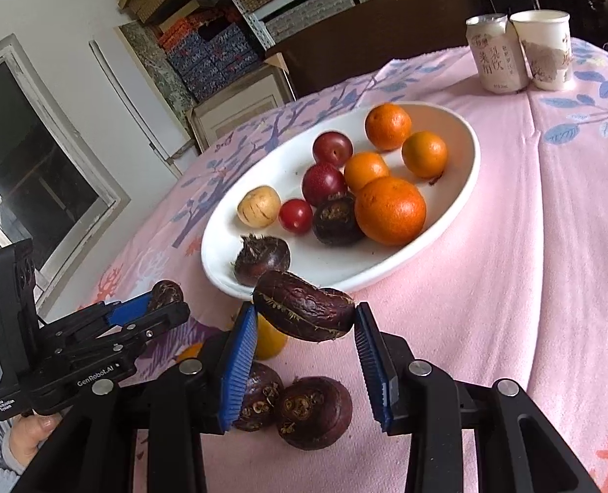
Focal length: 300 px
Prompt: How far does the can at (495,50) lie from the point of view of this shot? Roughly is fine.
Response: approx. 23 centimetres

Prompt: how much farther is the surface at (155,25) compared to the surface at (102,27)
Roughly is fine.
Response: approx. 20 centimetres

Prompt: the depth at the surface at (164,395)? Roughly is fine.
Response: approx. 6 centimetres

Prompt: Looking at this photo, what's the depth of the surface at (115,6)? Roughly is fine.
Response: approx. 104 centimetres

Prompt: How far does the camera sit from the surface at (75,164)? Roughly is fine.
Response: approx. 110 centimetres

